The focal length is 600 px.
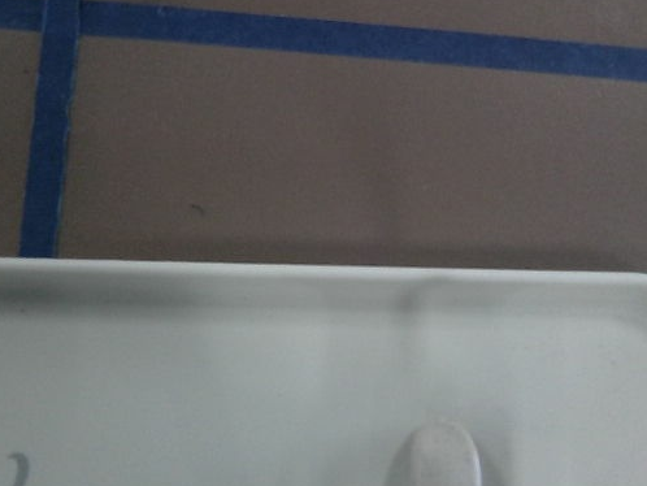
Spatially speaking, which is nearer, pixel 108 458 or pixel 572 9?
pixel 108 458

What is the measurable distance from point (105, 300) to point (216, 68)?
68 mm

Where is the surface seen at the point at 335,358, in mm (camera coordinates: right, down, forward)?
(3, 30, 156)

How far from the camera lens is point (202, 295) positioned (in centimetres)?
15.6

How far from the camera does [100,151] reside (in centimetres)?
16.5

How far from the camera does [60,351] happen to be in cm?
15.5

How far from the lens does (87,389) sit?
6.06 inches

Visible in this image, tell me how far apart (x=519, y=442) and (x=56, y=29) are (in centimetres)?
16.5

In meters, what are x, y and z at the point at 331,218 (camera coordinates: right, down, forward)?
(0.002, -0.006, 0.164)

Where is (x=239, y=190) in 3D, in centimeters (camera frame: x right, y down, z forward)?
(-2.2, -1.4, 16.4)

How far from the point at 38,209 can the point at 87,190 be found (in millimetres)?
13

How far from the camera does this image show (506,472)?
15.3 centimetres

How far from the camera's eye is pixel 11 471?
5.94 inches

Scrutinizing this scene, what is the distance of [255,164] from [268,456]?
0.077 metres

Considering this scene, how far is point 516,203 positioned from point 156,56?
0.347 feet

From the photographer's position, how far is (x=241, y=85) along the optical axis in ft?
0.550

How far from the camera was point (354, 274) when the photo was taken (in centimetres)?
15.3

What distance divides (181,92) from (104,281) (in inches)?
2.14

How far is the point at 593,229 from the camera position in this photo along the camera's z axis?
0.540 feet
